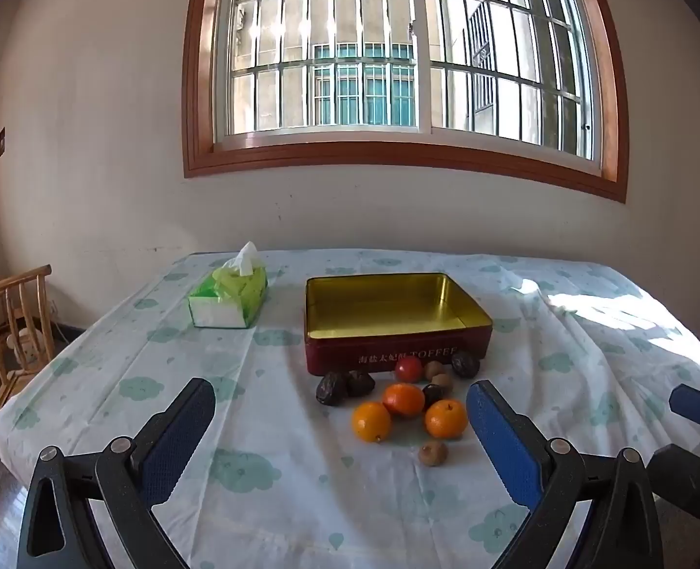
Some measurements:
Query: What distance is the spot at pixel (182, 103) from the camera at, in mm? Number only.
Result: 729
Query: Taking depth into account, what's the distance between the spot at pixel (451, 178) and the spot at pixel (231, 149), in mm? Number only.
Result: 655
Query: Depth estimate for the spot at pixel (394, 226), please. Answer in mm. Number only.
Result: 857
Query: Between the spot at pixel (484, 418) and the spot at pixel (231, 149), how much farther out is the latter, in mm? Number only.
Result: 707
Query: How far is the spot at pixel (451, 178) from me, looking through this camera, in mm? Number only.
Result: 785
